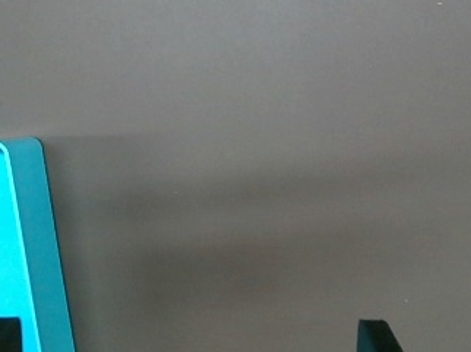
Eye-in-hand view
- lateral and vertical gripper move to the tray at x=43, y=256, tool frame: left 16.9 cm; down 10.7 cm
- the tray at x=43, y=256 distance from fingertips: 42.4 cm
